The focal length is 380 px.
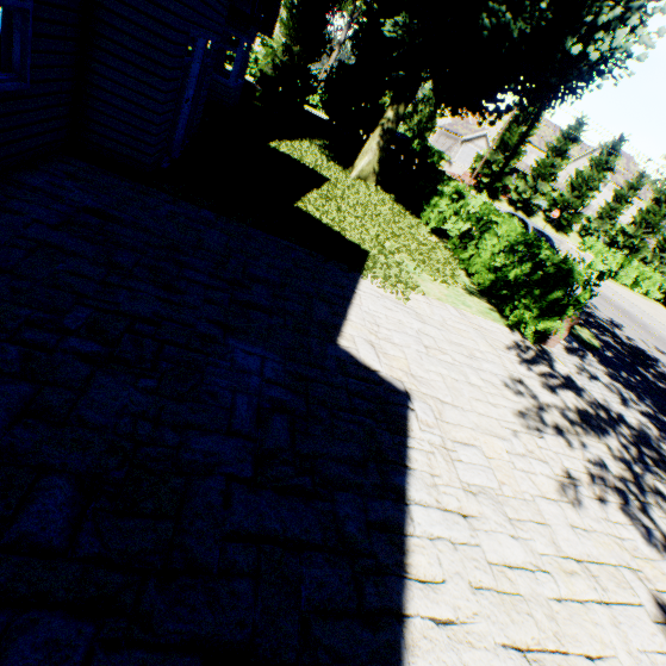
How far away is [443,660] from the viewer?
2480 mm

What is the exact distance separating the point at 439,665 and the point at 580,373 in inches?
292

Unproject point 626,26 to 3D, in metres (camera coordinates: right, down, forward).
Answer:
(8.36, -8.76, 10.70)

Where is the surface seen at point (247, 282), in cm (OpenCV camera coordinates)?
(-115, -67, 504)

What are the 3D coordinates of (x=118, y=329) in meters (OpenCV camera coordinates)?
(-1.93, -0.04, 3.40)

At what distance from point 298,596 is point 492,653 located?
1418 mm

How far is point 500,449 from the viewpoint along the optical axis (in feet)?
15.1

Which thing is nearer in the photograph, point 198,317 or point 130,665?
point 130,665

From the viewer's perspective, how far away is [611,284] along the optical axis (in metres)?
27.3

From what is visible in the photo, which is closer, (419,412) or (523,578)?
(523,578)

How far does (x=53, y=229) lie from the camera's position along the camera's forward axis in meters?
4.10

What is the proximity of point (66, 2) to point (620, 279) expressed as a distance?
35.6 meters

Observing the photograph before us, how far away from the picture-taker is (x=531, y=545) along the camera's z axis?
3613 mm

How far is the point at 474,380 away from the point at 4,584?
17.7ft

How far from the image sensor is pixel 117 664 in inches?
71.4

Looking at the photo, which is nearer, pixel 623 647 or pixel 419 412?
pixel 623 647

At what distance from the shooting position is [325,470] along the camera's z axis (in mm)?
3222

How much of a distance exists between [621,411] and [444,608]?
6.61 meters

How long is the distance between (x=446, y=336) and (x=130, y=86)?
6351 mm

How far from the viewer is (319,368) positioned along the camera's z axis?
4274 millimetres

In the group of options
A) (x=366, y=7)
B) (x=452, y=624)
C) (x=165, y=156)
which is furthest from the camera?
(x=366, y=7)

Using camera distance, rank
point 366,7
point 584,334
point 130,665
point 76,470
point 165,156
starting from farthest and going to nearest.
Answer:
point 366,7, point 584,334, point 165,156, point 76,470, point 130,665

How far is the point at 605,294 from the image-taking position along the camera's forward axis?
815 inches
